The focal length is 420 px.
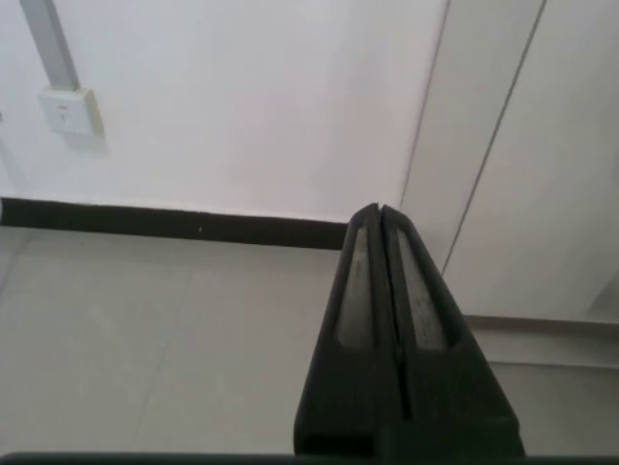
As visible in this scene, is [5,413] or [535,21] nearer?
[535,21]

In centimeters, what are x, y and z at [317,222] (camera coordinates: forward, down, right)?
(84.3, -1.9, 1.8)

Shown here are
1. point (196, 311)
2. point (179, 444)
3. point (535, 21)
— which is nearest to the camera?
point (535, 21)

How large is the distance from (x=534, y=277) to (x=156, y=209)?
67.4 cm

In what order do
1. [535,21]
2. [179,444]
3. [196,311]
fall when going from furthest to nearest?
[196,311], [179,444], [535,21]

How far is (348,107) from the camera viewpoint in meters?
0.706

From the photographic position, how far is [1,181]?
809 millimetres

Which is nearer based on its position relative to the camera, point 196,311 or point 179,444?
point 179,444

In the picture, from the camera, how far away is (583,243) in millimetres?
536

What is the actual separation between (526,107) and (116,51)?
23.38 inches

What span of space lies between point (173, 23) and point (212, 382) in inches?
21.74

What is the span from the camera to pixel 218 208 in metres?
0.834

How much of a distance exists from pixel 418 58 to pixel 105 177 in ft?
1.934

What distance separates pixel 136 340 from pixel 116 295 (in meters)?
0.103

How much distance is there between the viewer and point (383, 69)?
666 millimetres

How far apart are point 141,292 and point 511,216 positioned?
63.6 centimetres

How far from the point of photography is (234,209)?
0.836m

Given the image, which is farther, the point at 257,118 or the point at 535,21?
the point at 257,118

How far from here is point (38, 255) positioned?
32.60 inches

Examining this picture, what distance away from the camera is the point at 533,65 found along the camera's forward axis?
38.5 cm

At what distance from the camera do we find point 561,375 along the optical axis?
0.737m

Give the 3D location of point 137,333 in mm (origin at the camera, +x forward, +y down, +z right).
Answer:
(732, 172, -290)

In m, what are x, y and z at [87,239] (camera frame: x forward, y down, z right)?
(0.859, 0.014, -0.435)
